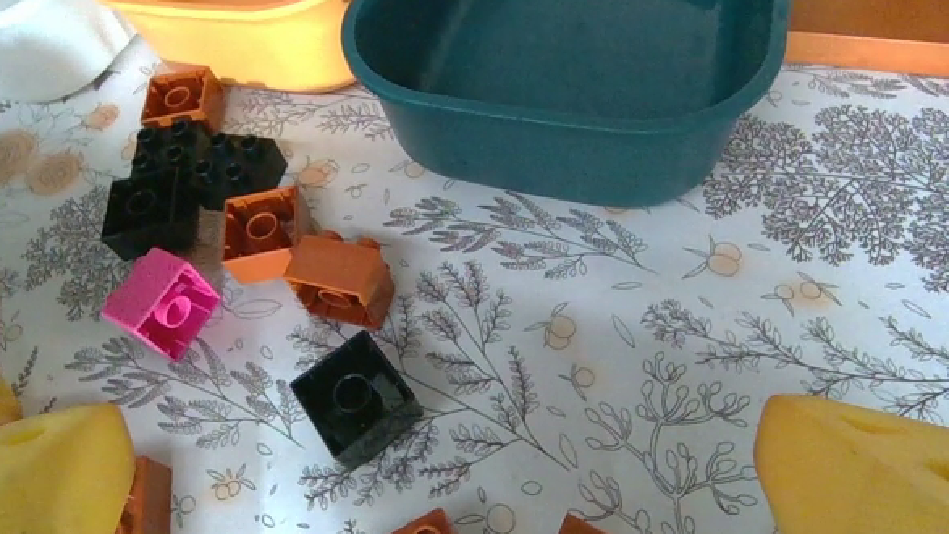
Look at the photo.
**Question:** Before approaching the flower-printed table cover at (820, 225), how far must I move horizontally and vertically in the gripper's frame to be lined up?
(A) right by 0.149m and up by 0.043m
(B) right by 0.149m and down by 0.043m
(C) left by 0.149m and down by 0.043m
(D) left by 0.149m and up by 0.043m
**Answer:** B

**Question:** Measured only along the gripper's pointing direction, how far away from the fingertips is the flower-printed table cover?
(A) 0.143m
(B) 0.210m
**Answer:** A

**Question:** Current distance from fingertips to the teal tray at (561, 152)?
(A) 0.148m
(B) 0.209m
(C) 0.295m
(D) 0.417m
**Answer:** A

